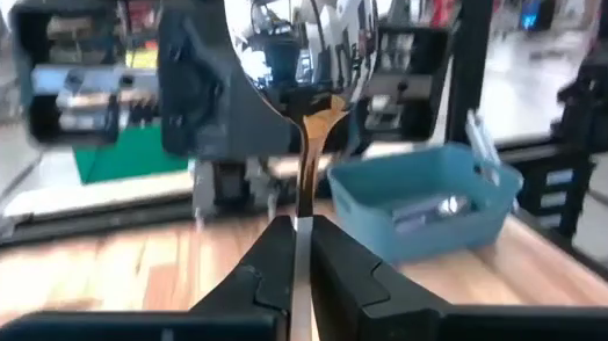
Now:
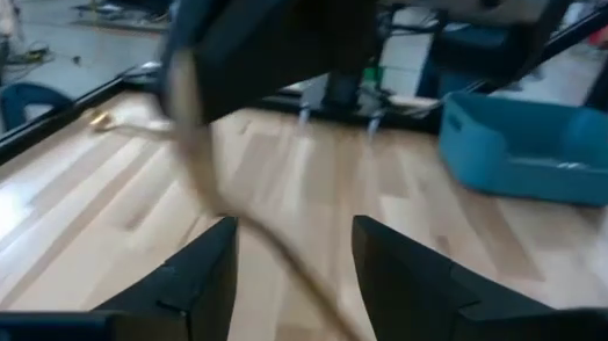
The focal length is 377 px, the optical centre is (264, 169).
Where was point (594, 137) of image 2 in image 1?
[464, 171]
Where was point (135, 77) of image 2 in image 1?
[0, 234]
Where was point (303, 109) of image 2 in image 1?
[197, 217]
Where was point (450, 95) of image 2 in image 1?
[331, 171]
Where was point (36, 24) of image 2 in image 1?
out of view
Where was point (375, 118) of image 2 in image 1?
[271, 204]
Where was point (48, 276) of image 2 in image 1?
out of view
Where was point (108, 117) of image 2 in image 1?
out of view
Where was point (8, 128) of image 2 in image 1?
out of view
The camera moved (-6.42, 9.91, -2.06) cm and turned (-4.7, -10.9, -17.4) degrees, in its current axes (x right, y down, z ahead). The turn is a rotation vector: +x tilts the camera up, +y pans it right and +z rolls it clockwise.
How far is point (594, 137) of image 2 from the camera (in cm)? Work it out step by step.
Same point in image 1: (464, 171)
Lens distortion: small
Without the rotation = (464, 171) rotated by (4.7, 10.9, 17.4) degrees = (559, 218)
Parallax in y = 218 - 137 = 81 px
Pixels from centre = 218 - 169 = 49 px
Depth = (focal length × move down - pixels from centre × move ahead) / parallax = (377 × 9.91 - 49 × (-2.06)) / 81 = (3736.07 - (-100.94)) / 81 = 3837.01 / 81 = 47.4 cm
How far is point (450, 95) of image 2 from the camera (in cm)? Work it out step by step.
Same point in image 1: (331, 171)
Lens distortion: small
Without the rotation = (331, 171) rotated by (4.7, 10.9, 17.4) degrees = (408, 172)
Parallax in y = 172 - 95 = 77 px
Pixels from centre = 172 - 169 = 3 px
Depth = (focal length × move down - pixels from centre × move ahead) / parallax = (377 × 9.91 - 3 × (-2.06)) / 77 = (3736.07 - (-6.18)) / 77 = 3742.25 / 77 = 48.6 cm
